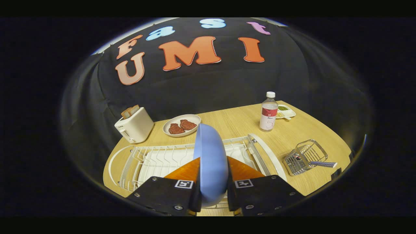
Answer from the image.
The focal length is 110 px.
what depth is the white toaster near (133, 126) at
From the viewpoint of this photo, the white toaster near (133, 126) is 38.0 cm away.

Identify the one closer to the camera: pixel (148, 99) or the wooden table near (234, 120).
Pixel (148, 99) and the wooden table near (234, 120) differ in depth, and the closer of them is the wooden table near (234, 120).

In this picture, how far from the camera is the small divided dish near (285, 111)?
From the lens, the small divided dish near (285, 111) is about 44.8 cm away.

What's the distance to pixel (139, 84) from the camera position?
Along the camera's viewing axis, pixel (139, 84) is 52.6 cm out.

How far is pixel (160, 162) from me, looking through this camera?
The camera sees pixel (160, 162) at a depth of 30.7 cm.

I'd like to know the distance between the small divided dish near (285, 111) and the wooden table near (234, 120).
In the real scene, the small divided dish near (285, 111) and the wooden table near (234, 120) are separated by 28.4 cm, point to point.

